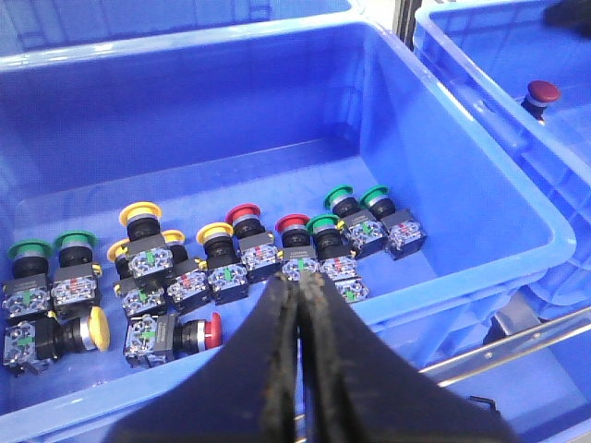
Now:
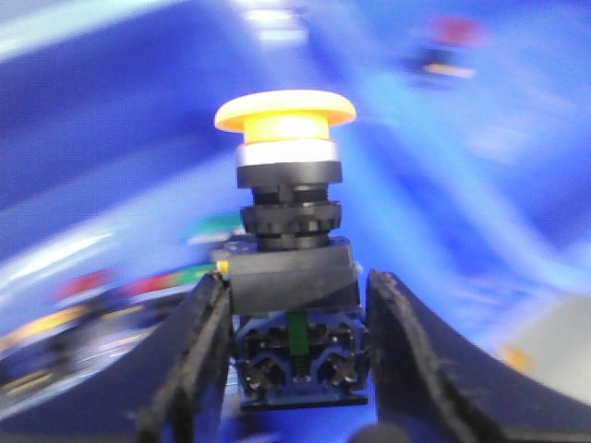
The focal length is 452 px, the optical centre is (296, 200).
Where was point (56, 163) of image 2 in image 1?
[247, 135]
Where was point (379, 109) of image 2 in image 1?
[505, 98]
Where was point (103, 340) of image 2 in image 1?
[262, 247]
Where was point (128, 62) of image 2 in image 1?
[320, 66]
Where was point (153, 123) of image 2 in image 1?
[316, 124]
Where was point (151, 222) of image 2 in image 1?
[302, 191]
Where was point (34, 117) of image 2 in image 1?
[252, 91]
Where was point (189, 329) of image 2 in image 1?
on the gripper
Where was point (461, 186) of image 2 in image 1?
[568, 149]
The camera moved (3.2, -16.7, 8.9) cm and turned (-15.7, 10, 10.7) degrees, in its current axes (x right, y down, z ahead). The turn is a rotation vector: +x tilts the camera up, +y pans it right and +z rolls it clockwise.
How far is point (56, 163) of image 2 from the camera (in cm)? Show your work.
In image 1: (247, 135)
Lens distortion: small
With the camera's turn undone = (247, 135) rotated by (15.7, -10, -10.7) degrees = (132, 15)
Disparity in y = 15 - 163 = -148 px
Pixels from centre = 15 - 200 = -185 px
Depth = (focal length * move down - pixels from centre * move ahead) / disparity = (452 * (-16.7) - (-185) * 8.9) / (-148) = (-7548.4 - (-1646.5)) / (-148) = -5901.9 / (-148) = 39.9 cm
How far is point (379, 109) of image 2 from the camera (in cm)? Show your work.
In image 1: (505, 98)
Lens distortion: small
With the camera's turn undone = (505, 98) rotated by (15.7, -10, -10.7) degrees = (399, -66)
Disparity in y = -66 - 109 = -175 px
Pixels from centre = -66 - 200 = -266 px
Depth = (focal length * move down - pixels from centre * move ahead) / disparity = (452 * (-16.7) - (-266) * 8.9) / (-175) = (-7548.4 - (-2367.4)) / (-175) = -5181 / (-175) = 29.6 cm
